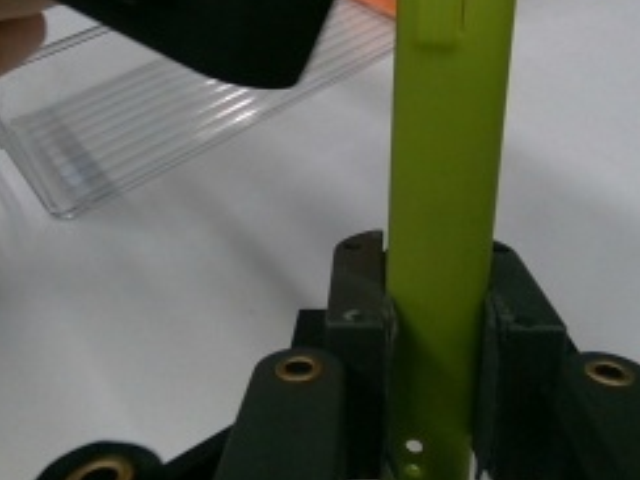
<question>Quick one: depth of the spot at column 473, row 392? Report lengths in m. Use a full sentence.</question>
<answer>The spot at column 473, row 392 appears at a camera distance of 0.085 metres.</answer>
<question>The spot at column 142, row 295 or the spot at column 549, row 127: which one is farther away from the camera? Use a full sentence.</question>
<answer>When the spot at column 142, row 295 and the spot at column 549, row 127 are compared by camera distance, the farther is the spot at column 549, row 127.</answer>
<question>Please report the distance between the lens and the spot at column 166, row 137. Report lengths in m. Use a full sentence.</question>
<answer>The depth of the spot at column 166, row 137 is 0.298 metres.</answer>
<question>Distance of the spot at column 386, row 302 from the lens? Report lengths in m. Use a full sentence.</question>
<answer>The spot at column 386, row 302 lies at roughly 0.080 metres from the camera.</answer>
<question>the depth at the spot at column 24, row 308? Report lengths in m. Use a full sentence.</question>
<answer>The camera sees the spot at column 24, row 308 at a depth of 0.234 metres.</answer>
